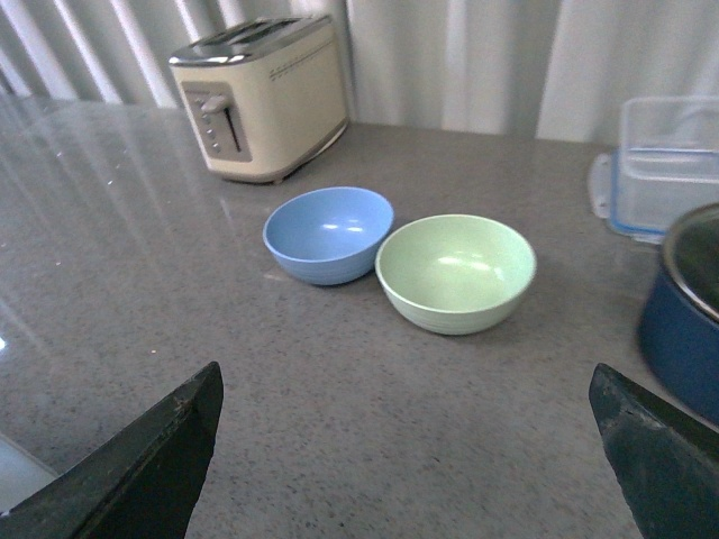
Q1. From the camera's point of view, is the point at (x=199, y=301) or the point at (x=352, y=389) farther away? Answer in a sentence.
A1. The point at (x=199, y=301) is further.

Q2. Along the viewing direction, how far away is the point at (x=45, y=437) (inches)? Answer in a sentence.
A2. It's about 14.2 inches away.

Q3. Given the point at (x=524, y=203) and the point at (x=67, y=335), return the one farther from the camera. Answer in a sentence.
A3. I'd go with the point at (x=524, y=203).

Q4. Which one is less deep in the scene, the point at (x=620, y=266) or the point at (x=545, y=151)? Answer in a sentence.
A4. I'd say the point at (x=620, y=266).

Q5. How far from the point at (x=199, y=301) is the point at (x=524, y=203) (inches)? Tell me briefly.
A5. Around 15.2 inches.

